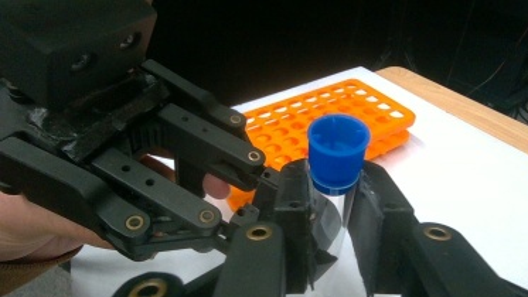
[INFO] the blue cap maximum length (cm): 2.1
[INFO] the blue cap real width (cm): 1.3
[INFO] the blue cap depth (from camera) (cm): 6.8
